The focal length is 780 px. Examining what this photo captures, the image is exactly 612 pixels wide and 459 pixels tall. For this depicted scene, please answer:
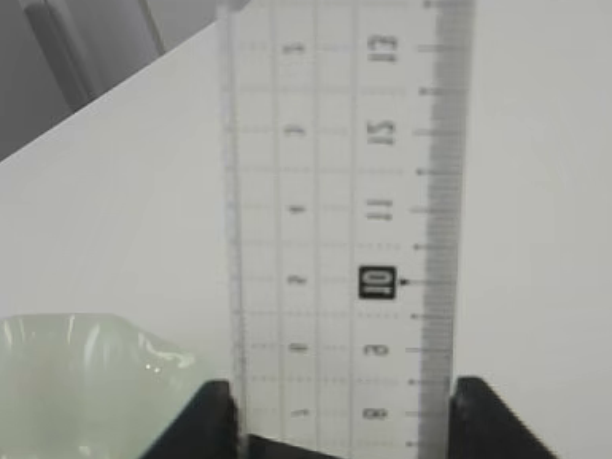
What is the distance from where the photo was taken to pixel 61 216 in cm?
58.0

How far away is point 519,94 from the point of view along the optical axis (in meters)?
0.535

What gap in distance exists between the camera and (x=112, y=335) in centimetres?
34.2

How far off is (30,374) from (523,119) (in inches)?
13.07

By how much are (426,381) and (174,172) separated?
1.651ft

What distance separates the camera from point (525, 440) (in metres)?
0.095

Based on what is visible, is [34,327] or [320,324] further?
[34,327]

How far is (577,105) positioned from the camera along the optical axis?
19.56 inches

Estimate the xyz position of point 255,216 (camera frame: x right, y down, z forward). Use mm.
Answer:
(-7, -2, 102)

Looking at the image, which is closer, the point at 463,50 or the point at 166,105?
the point at 463,50

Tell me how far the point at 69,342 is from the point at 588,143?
0.307 metres

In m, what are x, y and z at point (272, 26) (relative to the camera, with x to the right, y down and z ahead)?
(-0.004, -0.025, 0.095)

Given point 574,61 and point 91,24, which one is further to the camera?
point 91,24

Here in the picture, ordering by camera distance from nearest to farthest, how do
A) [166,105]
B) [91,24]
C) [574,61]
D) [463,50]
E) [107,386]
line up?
1. [463,50]
2. [107,386]
3. [574,61]
4. [166,105]
5. [91,24]

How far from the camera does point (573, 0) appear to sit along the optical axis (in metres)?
0.650

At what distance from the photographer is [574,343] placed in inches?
12.80

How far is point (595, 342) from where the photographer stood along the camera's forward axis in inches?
12.69

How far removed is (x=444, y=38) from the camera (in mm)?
94

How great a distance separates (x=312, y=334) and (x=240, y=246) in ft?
0.050

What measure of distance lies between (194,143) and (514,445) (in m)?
0.550

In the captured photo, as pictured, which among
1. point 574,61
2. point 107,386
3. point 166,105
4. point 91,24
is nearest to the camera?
point 107,386

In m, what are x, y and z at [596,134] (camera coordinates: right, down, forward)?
(0.175, -0.057, 0.462)

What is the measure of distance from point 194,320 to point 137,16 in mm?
943
